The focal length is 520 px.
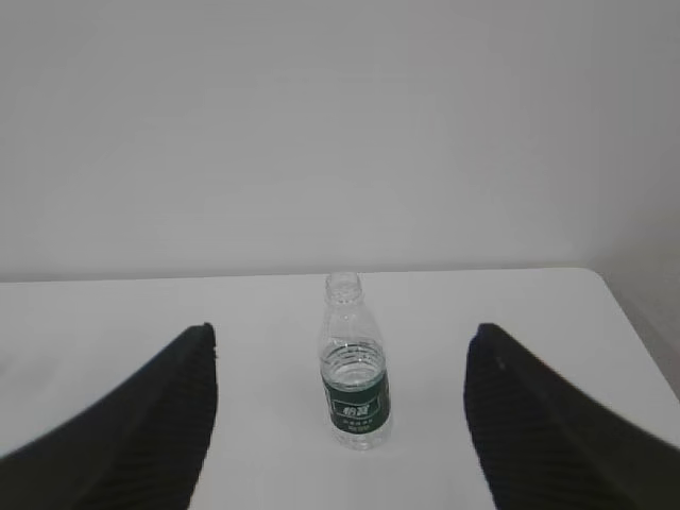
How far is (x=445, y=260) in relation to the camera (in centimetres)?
73.7

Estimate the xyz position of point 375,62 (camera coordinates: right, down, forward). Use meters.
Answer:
(0.037, -0.197, 0.591)

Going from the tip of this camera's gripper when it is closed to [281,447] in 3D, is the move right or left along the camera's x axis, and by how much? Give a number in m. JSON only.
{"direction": "left", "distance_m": 0.057}

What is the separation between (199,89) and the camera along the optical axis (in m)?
0.622

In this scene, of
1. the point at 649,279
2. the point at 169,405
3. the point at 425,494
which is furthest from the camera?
the point at 649,279

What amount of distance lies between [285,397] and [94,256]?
40.1cm

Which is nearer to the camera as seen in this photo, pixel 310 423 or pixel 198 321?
pixel 310 423

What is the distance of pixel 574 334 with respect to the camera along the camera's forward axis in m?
0.597

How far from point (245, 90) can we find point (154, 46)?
11.1 centimetres

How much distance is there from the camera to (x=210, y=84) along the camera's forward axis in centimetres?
61.8

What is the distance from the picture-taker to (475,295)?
26.41 inches

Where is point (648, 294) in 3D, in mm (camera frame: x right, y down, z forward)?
(436, 84, 749)

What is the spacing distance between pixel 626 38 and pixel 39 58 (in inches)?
25.90

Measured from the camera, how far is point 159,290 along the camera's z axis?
72.8 centimetres

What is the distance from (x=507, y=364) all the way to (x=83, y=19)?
2.100 feet

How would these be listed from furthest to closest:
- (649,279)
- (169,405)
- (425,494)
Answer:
(649,279), (425,494), (169,405)

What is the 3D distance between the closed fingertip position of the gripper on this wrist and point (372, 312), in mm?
543

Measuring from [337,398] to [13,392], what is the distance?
0.384m

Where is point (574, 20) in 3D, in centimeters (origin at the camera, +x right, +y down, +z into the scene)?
(24.4, -22.7, 55.5)

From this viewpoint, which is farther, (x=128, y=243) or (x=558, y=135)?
(x=128, y=243)

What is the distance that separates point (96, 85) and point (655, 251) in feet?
2.449

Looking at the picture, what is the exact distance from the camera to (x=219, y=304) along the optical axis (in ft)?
2.271

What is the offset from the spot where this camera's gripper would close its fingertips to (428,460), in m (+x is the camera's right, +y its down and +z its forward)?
(0.079, 0.176, 0.350)

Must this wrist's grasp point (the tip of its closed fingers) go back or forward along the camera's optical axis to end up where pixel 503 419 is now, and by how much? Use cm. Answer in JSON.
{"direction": "back", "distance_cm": 2.3}

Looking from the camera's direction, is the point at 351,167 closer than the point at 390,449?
No

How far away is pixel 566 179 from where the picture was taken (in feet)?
2.159

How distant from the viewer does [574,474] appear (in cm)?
7.1
